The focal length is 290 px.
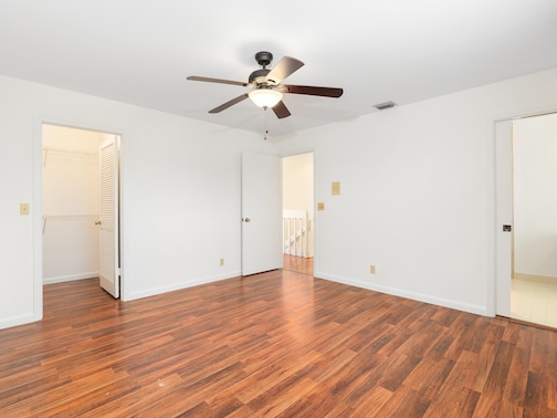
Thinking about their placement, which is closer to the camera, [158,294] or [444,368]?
[444,368]

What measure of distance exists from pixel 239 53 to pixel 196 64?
1.48 feet

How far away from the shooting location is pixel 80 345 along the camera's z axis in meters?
2.46

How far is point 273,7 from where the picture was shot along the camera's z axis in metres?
1.78

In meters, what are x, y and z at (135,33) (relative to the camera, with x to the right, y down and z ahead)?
(-1.05, -1.29, 2.06)

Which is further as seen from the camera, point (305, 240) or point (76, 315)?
point (305, 240)

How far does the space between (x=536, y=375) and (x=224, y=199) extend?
395 cm

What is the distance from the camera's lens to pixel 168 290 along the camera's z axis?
393cm

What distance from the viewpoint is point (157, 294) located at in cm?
380

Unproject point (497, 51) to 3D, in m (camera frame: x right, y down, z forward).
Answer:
(1.80, -1.30, 2.32)

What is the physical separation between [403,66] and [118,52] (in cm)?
247

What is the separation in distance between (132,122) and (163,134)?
407 mm

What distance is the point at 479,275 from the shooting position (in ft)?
10.2

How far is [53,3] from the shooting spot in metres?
1.75

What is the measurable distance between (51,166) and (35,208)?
1.78 metres

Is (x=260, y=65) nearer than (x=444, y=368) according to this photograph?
No

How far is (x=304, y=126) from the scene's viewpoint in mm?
4575

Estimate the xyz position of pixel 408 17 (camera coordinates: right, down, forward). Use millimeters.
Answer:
(868, -1286, 1889)

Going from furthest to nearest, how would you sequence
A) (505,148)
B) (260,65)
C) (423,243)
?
(423,243), (505,148), (260,65)

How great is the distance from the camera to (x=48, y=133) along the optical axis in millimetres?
4276

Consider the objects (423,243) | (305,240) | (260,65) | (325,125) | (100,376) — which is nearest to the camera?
(100,376)

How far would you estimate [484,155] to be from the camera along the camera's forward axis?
120 inches

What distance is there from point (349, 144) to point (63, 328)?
4.04m
